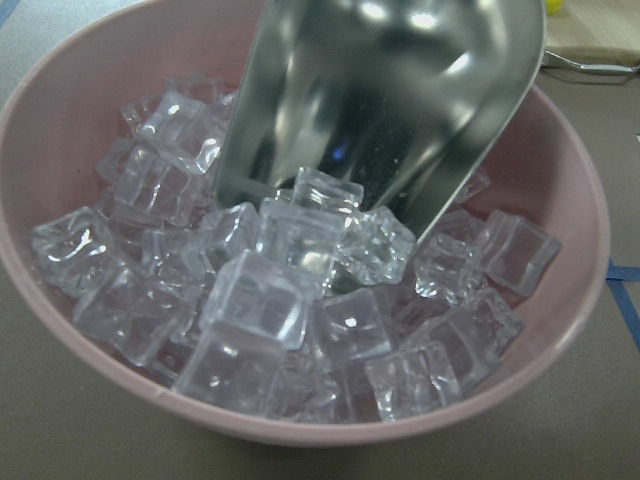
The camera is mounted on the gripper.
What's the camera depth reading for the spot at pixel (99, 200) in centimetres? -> 17.6 cm
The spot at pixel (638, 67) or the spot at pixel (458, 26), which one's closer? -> The spot at pixel (458, 26)
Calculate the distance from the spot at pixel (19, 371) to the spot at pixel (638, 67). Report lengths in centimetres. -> 49.9 cm
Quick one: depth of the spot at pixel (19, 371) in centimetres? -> 19.1 cm
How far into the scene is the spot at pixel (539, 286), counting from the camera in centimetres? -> 17.3 cm
